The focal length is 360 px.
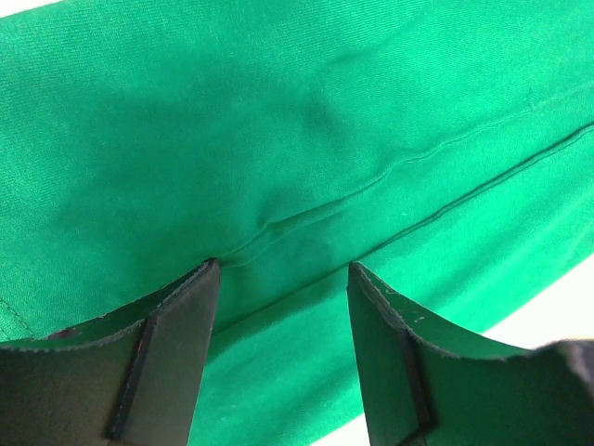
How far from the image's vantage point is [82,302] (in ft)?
0.424

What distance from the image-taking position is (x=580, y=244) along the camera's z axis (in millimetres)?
259

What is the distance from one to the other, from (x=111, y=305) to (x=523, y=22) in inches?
8.60

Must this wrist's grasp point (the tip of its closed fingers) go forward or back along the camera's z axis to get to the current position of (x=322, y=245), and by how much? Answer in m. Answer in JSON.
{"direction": "forward", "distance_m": 0.020}

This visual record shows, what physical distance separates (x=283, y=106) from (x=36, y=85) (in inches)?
3.05

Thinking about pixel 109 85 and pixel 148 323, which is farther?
pixel 109 85

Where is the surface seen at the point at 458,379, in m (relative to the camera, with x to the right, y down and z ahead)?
(0.022, 0.021, 0.049)

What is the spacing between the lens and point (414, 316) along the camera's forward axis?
89mm

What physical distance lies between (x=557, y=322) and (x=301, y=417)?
9.79 inches

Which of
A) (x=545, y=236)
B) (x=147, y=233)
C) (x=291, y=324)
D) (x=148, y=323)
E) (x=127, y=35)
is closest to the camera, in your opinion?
(x=148, y=323)

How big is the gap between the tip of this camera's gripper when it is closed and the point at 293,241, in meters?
0.017

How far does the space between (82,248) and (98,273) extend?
1.1cm

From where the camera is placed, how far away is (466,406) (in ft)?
0.172

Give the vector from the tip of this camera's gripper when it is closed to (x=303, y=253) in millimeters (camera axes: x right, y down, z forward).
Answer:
(9, -5, 17)

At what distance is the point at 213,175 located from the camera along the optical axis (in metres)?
0.136

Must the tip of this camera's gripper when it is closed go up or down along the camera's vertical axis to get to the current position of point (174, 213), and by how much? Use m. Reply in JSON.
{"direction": "up", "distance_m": 0.022}

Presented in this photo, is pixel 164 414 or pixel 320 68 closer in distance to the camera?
pixel 164 414

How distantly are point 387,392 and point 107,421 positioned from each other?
60mm

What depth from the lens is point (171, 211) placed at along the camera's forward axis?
0.134 metres

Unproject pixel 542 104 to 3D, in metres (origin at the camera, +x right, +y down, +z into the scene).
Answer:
(0.133, -0.065, 0.194)

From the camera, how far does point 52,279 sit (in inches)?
4.81

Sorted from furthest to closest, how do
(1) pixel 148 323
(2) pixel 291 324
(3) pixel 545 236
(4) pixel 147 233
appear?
(3) pixel 545 236 → (2) pixel 291 324 → (4) pixel 147 233 → (1) pixel 148 323

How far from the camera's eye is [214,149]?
0.133 meters

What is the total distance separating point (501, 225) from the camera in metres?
0.218

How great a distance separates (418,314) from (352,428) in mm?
176

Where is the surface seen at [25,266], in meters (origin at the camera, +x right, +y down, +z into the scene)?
(-0.088, 0.013, 0.117)

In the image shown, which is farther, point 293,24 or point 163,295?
point 293,24
